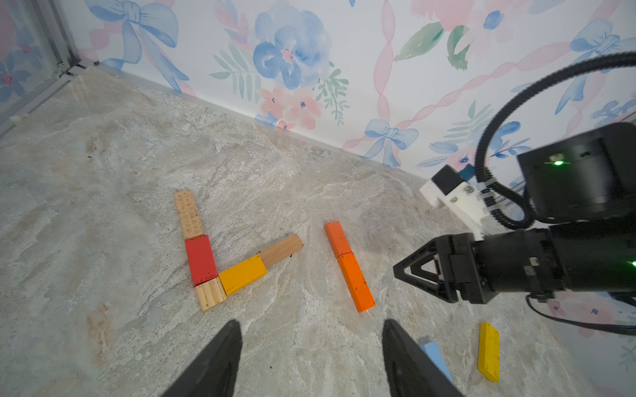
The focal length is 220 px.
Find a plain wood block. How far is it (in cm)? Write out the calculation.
Pixel: (281, 250)
Edges: (262, 260), (300, 239)
Apparent size = sqrt((300 - 262)^2 + (260 - 239)^2) = 43 px
True size: about 7.0 cm
Distance from the camera = focal length * true size / apparent size = 220 * 7.0 / 43 = 35.8 cm
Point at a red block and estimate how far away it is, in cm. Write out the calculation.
Pixel: (204, 272)
Edges: (195, 237), (206, 281)
Apparent size = sqrt((206 - 195)^2 + (281 - 237)^2) = 45 px
True size: about 5.9 cm
Distance from the camera = focal length * true size / apparent size = 220 * 5.9 / 45 = 28.8 cm
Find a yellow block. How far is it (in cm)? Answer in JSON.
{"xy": [243, 273], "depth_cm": 30.7}
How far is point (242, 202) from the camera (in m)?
0.383
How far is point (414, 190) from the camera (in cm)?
61.8
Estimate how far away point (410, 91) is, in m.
0.498
